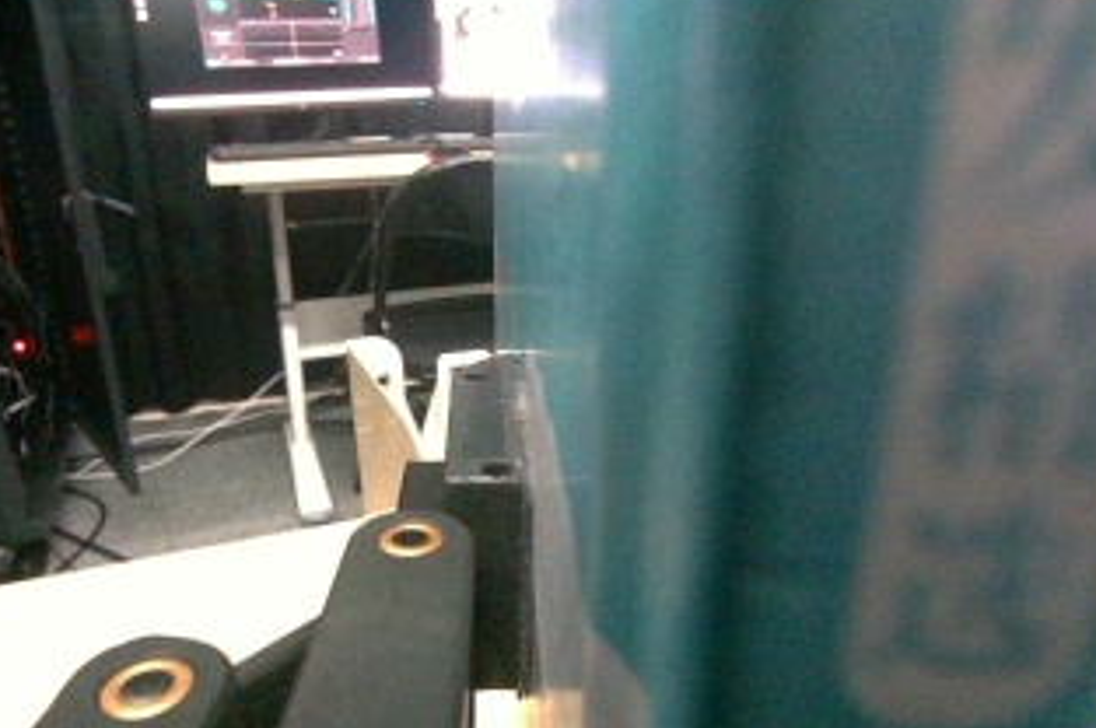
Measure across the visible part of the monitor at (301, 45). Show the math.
True span ~ 60.2 cm
Endpoints: (138, 45), (435, 45)
Apparent span = 435 - 138 = 297 px
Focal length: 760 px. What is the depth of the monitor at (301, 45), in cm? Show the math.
Depth = focal length * true span / apparent span = 760 * 60.2 / 297 = 154.0 cm
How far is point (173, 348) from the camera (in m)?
1.963
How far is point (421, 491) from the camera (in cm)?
9.9
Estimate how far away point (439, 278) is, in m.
1.882
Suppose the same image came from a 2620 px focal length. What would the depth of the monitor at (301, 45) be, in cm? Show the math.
Depth = focal length * true span / apparent span = 2620 * 60.2 / 297 = 531.1 cm
